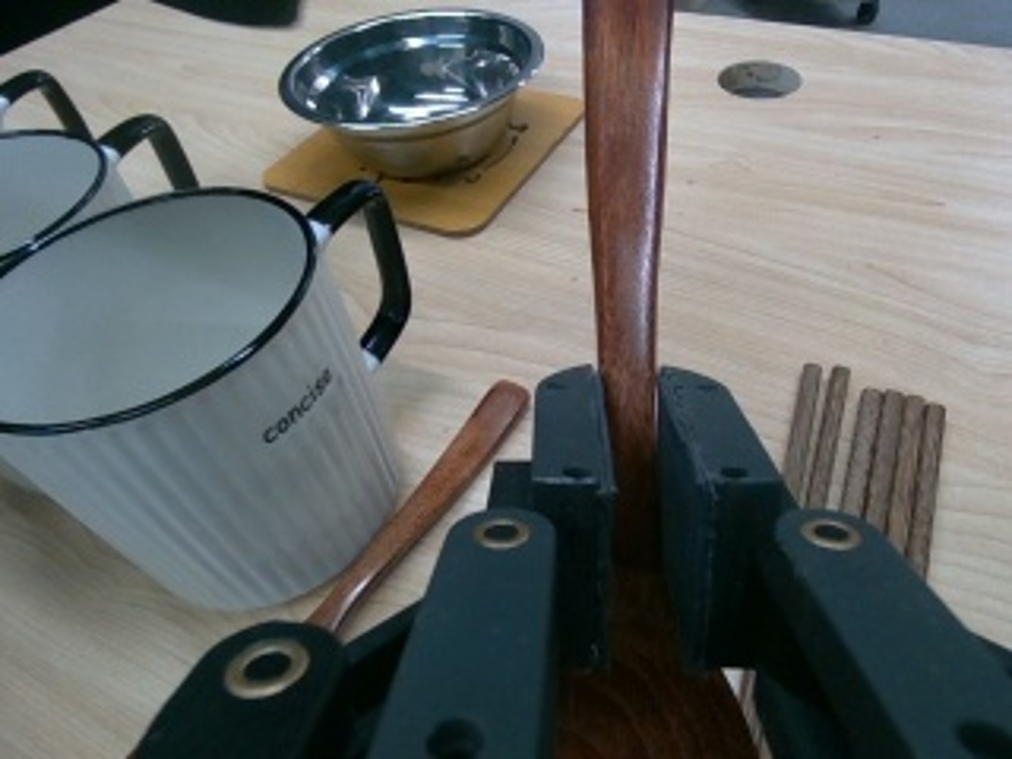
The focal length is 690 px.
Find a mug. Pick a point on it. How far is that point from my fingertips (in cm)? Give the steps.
Where the fingertips would meet: at (621, 419), depth ≈ 11.2 cm
Mug: at (153, 365), depth ≈ 21.1 cm
Ahead = object depth - fingertip depth = 21.1 - 11.2 = 9.9 cm
Right of the fingertips ≈ -13.6 cm
Down from the fingertips ≈ -1.1 cm
Distance = √(ahead² + right² + down²) = √(9.9² + (-13.6)² + (-1.1)²) = 16.9 cm
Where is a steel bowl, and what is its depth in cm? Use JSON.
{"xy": [409, 80], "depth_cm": 39.4}
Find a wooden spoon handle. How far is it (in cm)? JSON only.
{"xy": [482, 434], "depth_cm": 24.4}
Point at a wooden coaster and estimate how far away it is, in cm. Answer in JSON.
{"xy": [450, 203], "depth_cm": 34.3}
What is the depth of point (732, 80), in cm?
41.7
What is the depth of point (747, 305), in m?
0.287
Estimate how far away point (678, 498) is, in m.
0.084
